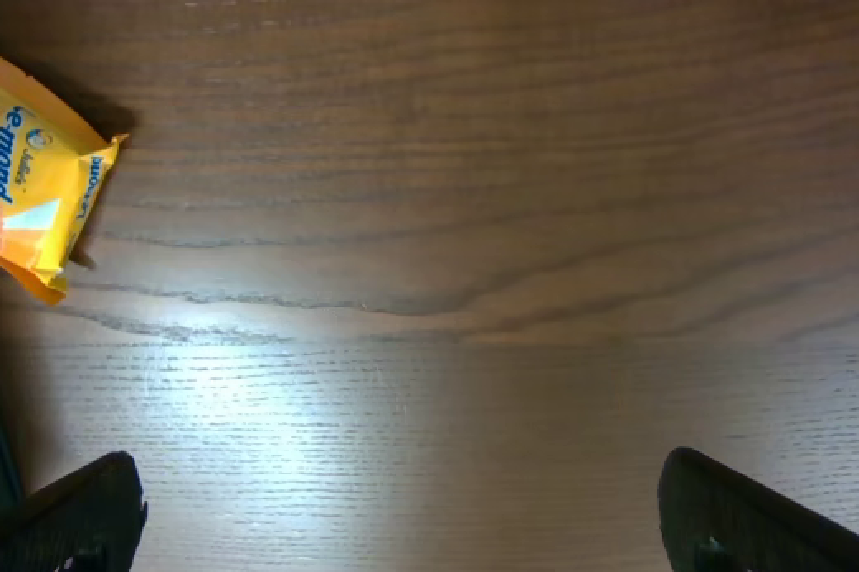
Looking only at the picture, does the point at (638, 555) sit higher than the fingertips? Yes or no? No.
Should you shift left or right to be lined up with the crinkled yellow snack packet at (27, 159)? Left.
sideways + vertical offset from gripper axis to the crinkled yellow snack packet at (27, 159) 13.6 cm left; 3.5 cm up.
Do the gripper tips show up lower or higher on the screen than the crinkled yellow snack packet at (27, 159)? Lower.
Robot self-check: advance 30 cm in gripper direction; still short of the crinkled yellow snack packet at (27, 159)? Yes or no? no
